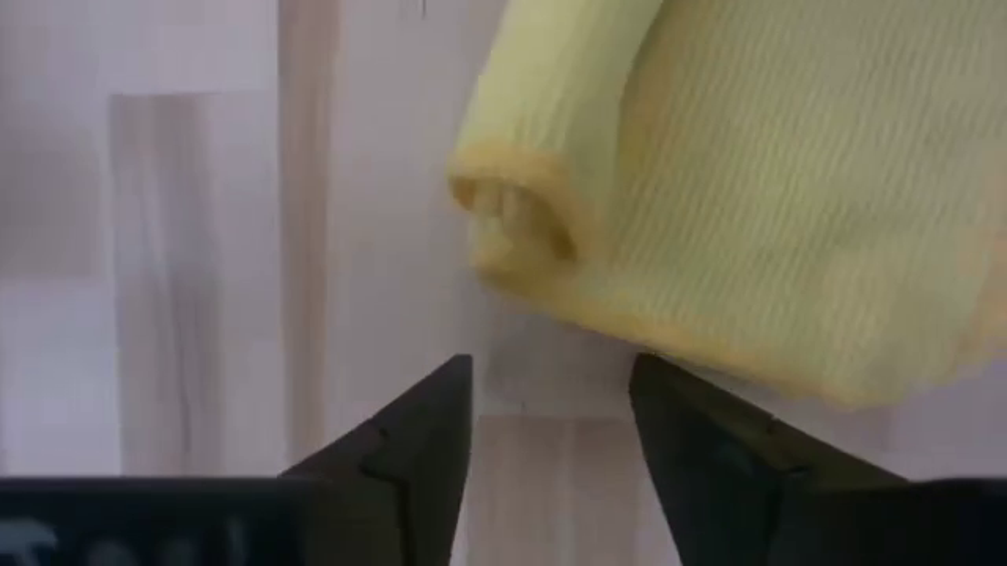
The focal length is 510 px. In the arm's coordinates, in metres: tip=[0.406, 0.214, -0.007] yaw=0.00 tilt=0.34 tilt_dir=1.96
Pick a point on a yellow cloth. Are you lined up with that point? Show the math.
Yellow cloth: at (729, 162)
Spot straight below the gripper: (550, 371)
Gap right in the picture ≈ 0.034 m
Gap up in the picture ≈ 0.043 m
Picture right, in the arm's axes = (cos(yaw), sin(yaw)) = (cos(0.00), sin(0.00)) = (1.000, 0.000)
Picture up, in the arm's axes = (-sin(yaw), cos(yaw)) = (0.000, 1.000)
Move = gap right * picture right + gap up * picture up = 0.034 * (1.000, 0.000) + 0.043 * (0.000, 1.000) = (0.034, 0.043) m
Target = tip + move = (0.406, 0.214) + (0.034, 0.043) = (0.440, 0.257) m
Distance to move = sqrt(0.034^2 + 0.043^2) = 0.055 m
Lined up (within 0.02 m)? 0.055 >= 0.02, so no
